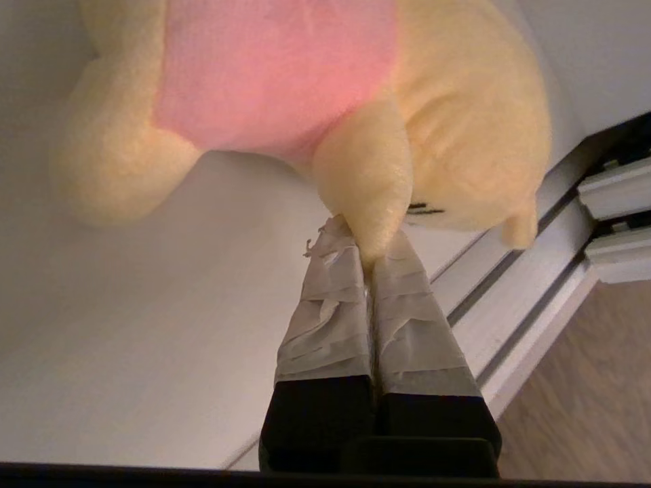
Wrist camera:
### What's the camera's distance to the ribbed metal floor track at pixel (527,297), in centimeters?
28 cm

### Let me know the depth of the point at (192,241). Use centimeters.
17 cm

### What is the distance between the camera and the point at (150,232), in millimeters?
165 mm

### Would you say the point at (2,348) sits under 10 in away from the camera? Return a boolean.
true

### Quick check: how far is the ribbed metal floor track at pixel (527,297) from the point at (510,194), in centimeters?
16 cm

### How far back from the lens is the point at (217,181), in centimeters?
18 cm

